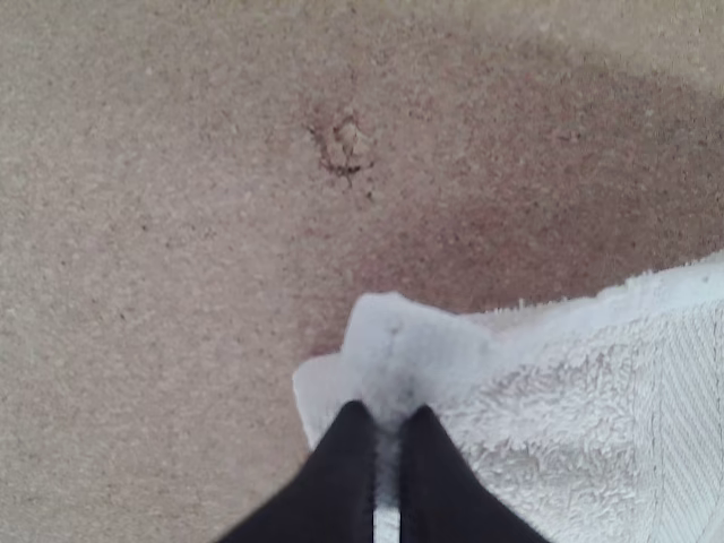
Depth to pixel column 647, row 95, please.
approx. 13.7 cm
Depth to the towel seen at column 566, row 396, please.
approx. 14.4 cm
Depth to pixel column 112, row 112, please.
approx. 12.8 cm
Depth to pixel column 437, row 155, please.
approx. 13.6 cm
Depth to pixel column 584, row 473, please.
approx. 14.9 cm
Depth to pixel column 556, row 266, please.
approx. 14.3 cm
